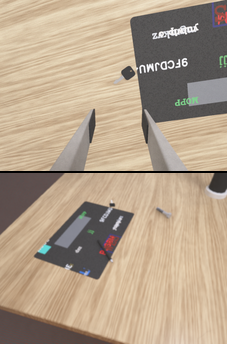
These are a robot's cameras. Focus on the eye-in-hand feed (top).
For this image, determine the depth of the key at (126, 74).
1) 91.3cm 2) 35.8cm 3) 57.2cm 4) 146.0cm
2)
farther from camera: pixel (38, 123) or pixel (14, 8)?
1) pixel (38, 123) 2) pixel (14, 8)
1)
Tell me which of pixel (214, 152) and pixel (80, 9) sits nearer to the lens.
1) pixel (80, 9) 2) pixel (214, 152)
1)
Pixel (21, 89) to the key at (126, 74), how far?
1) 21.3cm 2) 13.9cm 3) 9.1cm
1)
